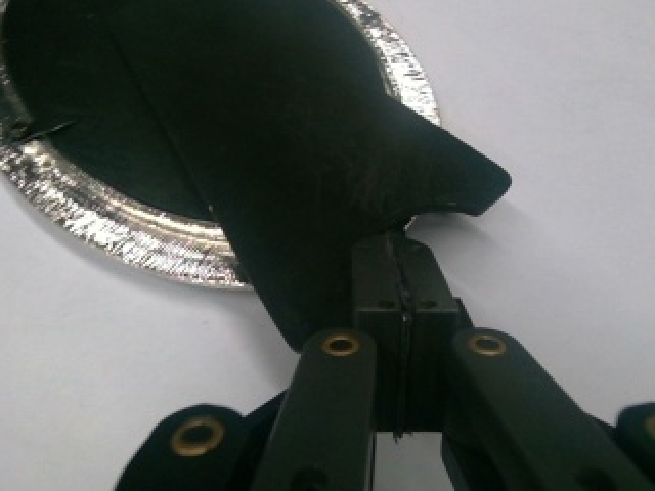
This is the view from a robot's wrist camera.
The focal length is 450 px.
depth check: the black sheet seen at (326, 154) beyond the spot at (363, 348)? yep
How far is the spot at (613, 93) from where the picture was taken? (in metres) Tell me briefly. Along the camera's viewing axis, the spot at (613, 93) is 0.153 m out.
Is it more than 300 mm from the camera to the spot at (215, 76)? nope
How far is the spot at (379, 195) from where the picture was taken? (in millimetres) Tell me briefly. From the viewpoint of this photo, the spot at (379, 195) is 103 mm away.
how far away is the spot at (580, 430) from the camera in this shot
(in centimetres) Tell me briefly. The spot at (580, 430) is at a depth of 4.8 cm.
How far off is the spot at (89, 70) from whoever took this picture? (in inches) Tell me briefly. In this image, the depth of the spot at (89, 70) is roughly 5.1 in.
